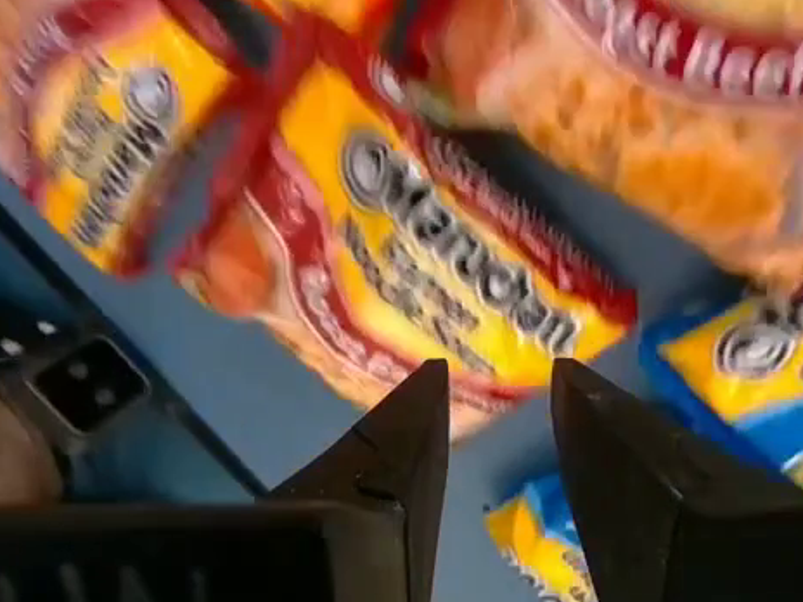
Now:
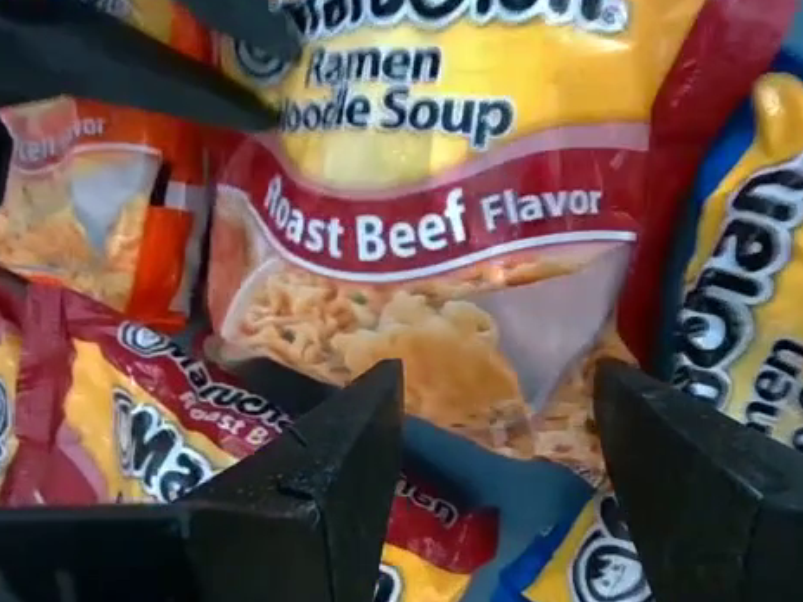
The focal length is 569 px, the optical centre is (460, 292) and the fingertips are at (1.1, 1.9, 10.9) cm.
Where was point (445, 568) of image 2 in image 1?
[609, 321]
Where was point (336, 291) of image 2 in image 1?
[642, 95]
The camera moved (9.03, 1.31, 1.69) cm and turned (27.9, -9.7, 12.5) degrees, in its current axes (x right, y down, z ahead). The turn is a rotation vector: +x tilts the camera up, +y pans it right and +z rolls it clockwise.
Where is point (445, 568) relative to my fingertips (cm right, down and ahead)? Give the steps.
In image 1: (609, 321)
Lens distortion: small
With the camera's turn undone = (609, 321) rotated by (-27.9, 9.7, -12.5) degrees = (789, 586)
Parallax in x = 789 - 445 = 344 px
Pixels from centre = 789 - 460 = 329 px
Depth = (focal length * move right - pixels from centre * move ahead) / parallax = (569 * 9.03 - 329 * 1.69) / 344 = (5138.07 - 556.01) / 344 = 4582.06 / 344 = 13.3 cm
Right of the camera = (x - centre x) * depth / focal length = (445 - 460) * 13.3 / 569 = -0.4 cm
Down from the camera = (y - centre y) * depth / focal length = (568 - 292) * 13.3 / 569 = 6.5 cm
Offset = (right, down, depth) - fingertips = (-0.4, 6.5, 13.3) - (1.1, 1.9, 10.9) = (-1.5, 4.6, 2.4) cm
Between the fingers? no
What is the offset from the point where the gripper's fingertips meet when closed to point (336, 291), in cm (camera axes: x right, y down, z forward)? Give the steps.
In image 1: (642, 95)
Lens distortion: small
With the camera's turn undone = (642, 95) rotated by (-27.9, 9.7, -12.5) degrees = (723, 330)
Parallax in x = 723 - 336 = 387 px
Pixels from centre = 723 - 460 = 263 px
Depth = (focal length * move right - pixels from centre * move ahead) / parallax = (569 * 9.03 - 263 * 1.69) / 387 = (5138.07 - 444.47) / 387 = 4693.6 / 387 = 12.1 cm
Right of the camera = (x - centre x) * depth / focal length = (336 - 460) * 12.1 / 569 = -2.6 cm
Down from the camera = (y - centre y) * depth / focal length = (291 - 292) * 12.1 / 569 = 0.0 cm
Offset = (right, down, depth) - fingertips = (-2.6, 0.0, 12.1) - (1.1, 1.9, 10.9) = (-3.7, -1.9, 1.2) cm
Between the fingers? no
